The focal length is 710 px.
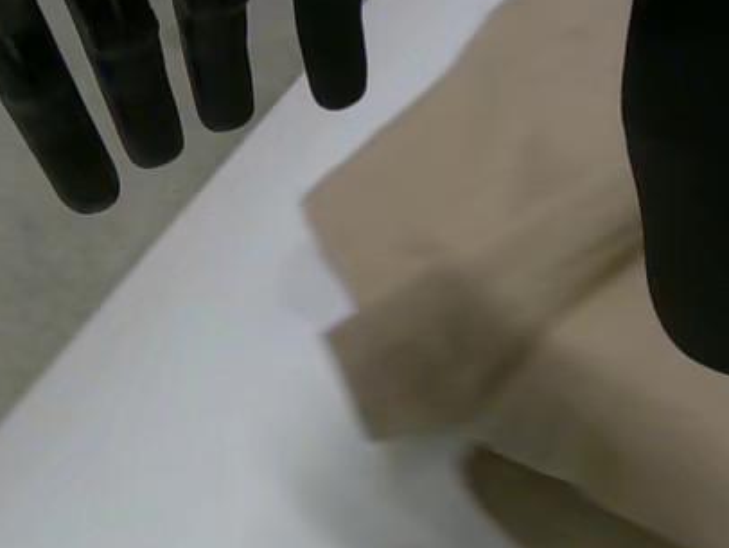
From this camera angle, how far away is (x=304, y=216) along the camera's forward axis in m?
0.484

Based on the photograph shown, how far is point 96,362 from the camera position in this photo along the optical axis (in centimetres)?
57.8

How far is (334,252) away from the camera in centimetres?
41.7

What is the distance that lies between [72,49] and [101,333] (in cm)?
25.6

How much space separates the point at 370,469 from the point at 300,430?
5.7 cm

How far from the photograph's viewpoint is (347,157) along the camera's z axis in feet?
1.644

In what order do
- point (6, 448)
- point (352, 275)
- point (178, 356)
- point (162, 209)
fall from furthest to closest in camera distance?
point (162, 209) > point (6, 448) > point (178, 356) > point (352, 275)

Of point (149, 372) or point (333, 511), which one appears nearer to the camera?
point (333, 511)

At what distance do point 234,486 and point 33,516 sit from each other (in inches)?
8.46

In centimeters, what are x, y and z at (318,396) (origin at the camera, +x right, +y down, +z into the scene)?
(-2.2, 5.9, 33.9)

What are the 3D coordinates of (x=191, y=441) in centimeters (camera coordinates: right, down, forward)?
(-9.7, 9.4, 38.7)

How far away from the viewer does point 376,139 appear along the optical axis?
1.570 ft

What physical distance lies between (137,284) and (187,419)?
27.1 centimetres

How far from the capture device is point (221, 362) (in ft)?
1.399

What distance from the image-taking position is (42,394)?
0.621 meters

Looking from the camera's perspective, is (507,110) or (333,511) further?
(507,110)

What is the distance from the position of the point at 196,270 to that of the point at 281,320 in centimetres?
17.8

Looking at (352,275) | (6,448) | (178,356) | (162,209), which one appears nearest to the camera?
(352,275)

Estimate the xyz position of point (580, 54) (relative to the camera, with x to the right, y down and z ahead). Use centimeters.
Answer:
(11.6, -11.8, 39.2)

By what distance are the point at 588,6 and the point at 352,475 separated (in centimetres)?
30.1

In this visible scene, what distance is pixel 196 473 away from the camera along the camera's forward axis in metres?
0.362

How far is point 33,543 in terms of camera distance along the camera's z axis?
433mm
